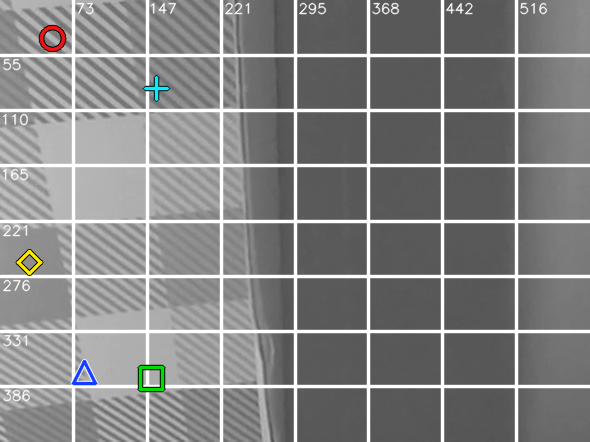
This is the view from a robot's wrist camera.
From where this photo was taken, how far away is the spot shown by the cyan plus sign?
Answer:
About 53.8 centimetres
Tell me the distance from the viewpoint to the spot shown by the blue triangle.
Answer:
About 59.1 centimetres
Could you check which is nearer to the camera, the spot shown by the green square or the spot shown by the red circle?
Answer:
The spot shown by the red circle
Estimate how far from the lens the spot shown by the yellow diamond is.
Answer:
About 55.9 centimetres
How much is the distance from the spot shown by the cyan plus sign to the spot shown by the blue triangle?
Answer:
About 27.2 centimetres
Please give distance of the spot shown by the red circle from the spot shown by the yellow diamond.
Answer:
About 19.1 centimetres
